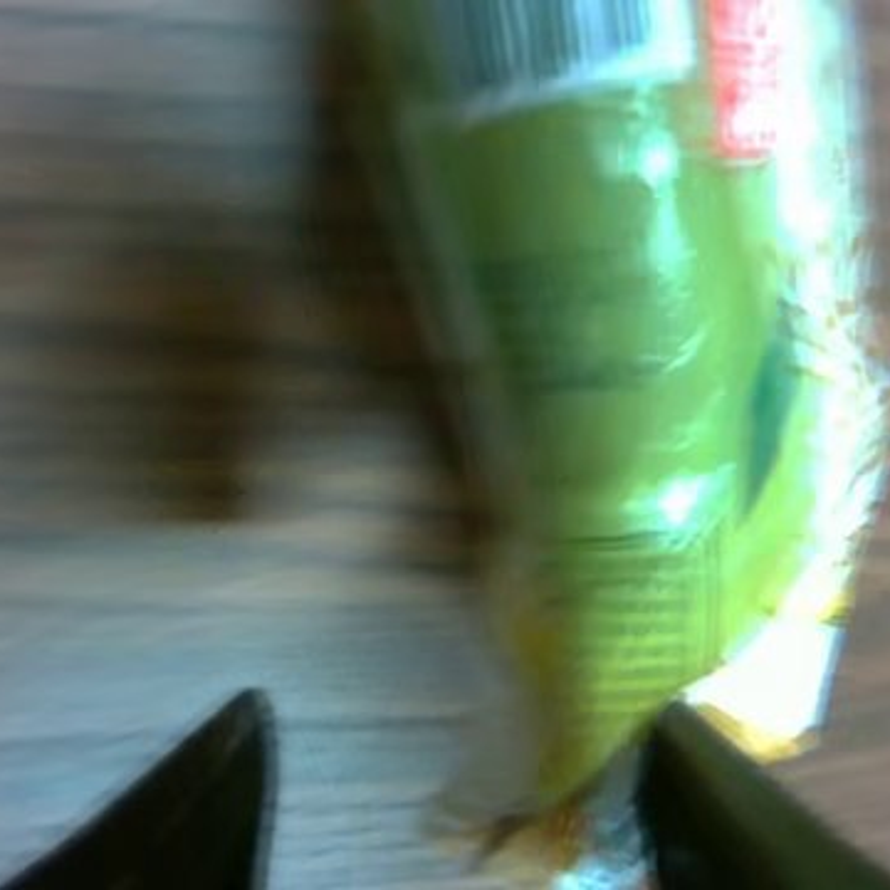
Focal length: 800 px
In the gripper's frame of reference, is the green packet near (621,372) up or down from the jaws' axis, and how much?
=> 4.1 centimetres up
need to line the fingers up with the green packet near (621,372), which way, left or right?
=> right
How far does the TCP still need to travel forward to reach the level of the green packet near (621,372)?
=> 1.3 centimetres
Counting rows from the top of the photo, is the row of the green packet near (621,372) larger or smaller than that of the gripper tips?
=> smaller
